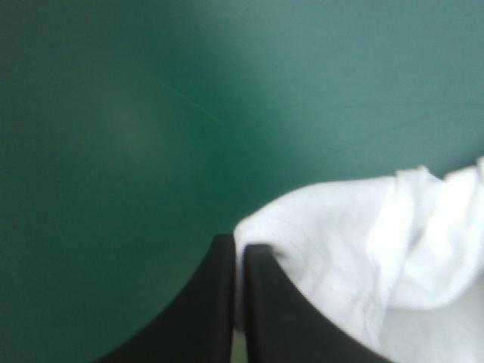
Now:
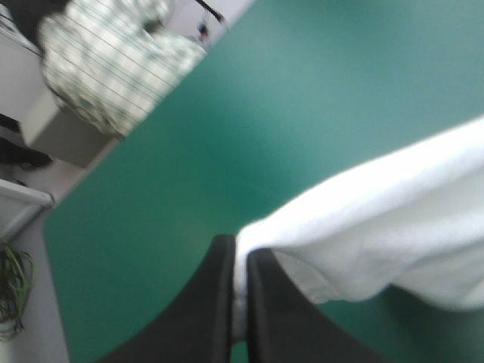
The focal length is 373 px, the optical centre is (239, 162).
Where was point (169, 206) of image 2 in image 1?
[26, 98]
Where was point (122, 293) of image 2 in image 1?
out of view
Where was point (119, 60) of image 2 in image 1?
out of view
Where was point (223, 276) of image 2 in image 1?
on the gripper
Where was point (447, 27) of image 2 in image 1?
out of view
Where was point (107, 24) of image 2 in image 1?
out of view
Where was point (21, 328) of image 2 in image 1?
out of view
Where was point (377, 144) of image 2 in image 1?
[382, 57]
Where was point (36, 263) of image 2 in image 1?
out of view
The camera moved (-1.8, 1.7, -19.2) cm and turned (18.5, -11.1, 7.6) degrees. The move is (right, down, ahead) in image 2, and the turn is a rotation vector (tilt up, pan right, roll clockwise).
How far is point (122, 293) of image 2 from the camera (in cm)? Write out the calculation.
Match in image 1: out of view, so can't triangulate
Depth ≈ 57.3 cm
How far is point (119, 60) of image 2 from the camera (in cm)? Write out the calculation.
Match in image 1: out of view, so can't triangulate
Depth ≈ 105.2 cm
